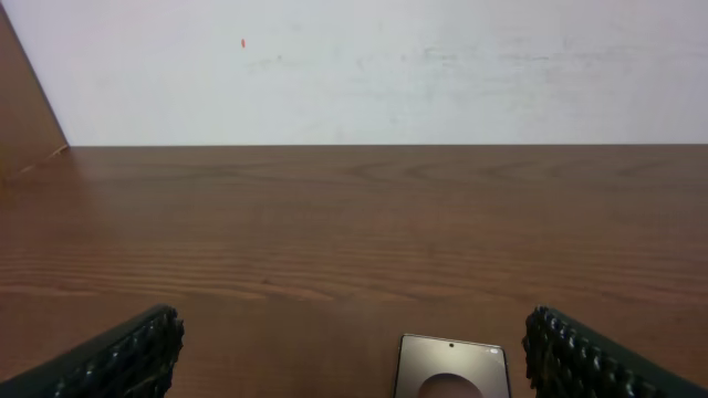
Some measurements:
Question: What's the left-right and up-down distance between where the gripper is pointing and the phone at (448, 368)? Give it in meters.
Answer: Right 0.066m, then down 0.147m

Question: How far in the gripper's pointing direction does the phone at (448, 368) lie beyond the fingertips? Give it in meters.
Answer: Roughly 0.104m

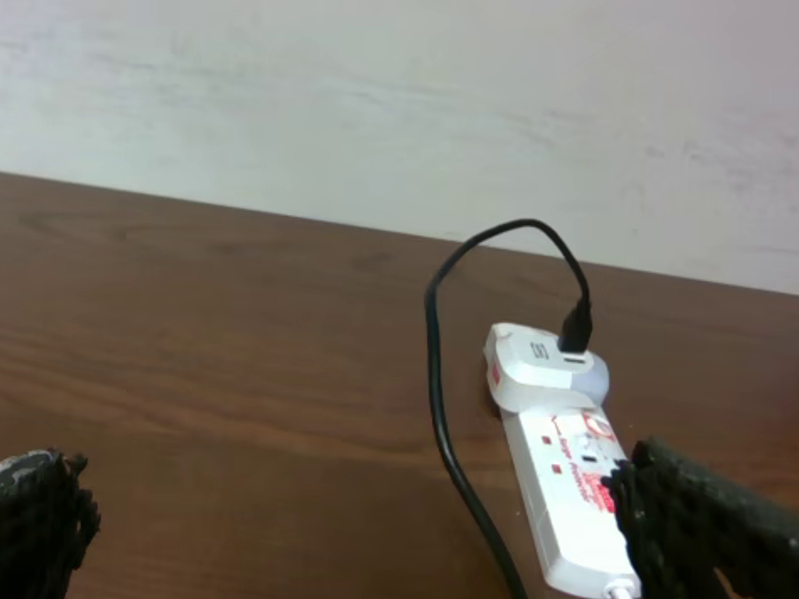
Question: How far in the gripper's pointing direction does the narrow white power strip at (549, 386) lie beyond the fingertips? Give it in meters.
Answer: Roughly 0.218m

